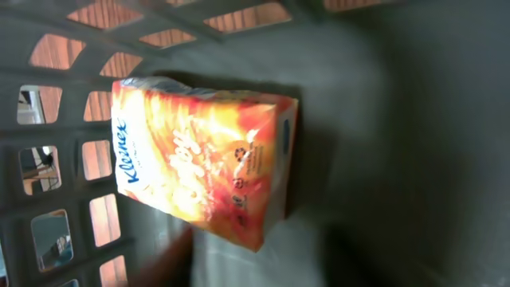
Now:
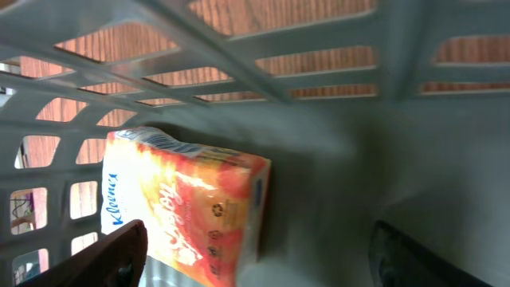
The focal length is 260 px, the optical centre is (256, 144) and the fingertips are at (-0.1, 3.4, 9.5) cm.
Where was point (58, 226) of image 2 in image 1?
[73, 187]
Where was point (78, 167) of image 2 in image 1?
[87, 125]
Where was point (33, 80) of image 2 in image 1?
[11, 3]
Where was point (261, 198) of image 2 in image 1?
[289, 145]
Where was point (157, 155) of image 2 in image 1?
[167, 99]
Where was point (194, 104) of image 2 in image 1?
[205, 39]
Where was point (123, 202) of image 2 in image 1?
[136, 156]
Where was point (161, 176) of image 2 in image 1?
[173, 123]
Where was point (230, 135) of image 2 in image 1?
[248, 77]
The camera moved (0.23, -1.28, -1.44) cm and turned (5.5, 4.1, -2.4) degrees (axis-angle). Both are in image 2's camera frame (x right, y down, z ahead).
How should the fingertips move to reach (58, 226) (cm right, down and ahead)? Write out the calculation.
In image 1: (73, 187)
Lens distortion: small
Corrected for the turn = (73, 187) rotated by (-5.5, -4.1, 2.4) degrees = (37, 208)
Disparity in x = 37 - 58 = -21 px
Pixels from centre = 37 - 256 = -219 px
Depth = (focal length * move right - pixels from centre * move ahead) / disparity = (260 * 0.23 - (-219) * (-1.44)) / (-21) = (59.8 - 315.36) / (-21) = -255.56 / (-21) = 12.2 cm
Right of the camera = (x - centre x) * depth / focal length = (58 - 256) * 12.2 / 260 = -9.3 cm
Down from the camera = (y - centre y) * depth / focal length = (226 - 144) * 12.2 / 260 = 3.8 cm
Offset = (right, down, depth) - fingertips = (-9.3, 3.8, 12.2) - (-0.1, 3.4, 9.5) = (-9.2, 0.4, 2.7) cm
Would the fingertips close on that exact spot? no
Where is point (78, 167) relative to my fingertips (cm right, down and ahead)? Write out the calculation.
In image 1: (87, 125)
Lens distortion: small
Corrected for the turn = (87, 125) rotated by (-5.5, -4.1, 2.4) degrees = (60, 142)
Disparity in y = 142 - 167 = -25 px
Pixels from centre = 142 - 144 = -2 px
Depth = (focal length * move down - pixels from centre * move ahead) / disparity = (260 * (-1.28) - (-2) * (-1.44)) / (-25) = (-332.8 - 2.88) / (-25) = -335.68 / (-25) = 13.4 cm
Right of the camera = (x - centre x) * depth / focal length = (78 - 256) * 13.4 / 260 = -9.2 cm
Down from the camera = (y - centre y) * depth / focal length = (167 - 144) * 13.4 / 260 = 1.2 cm
Offset = (right, down, depth) - fingertips = (-9.2, 1.2, 13.4) - (-0.1, 3.4, 9.5) = (-9.1, -2.2, 3.9) cm
Would the fingertips close on that exact spot? no
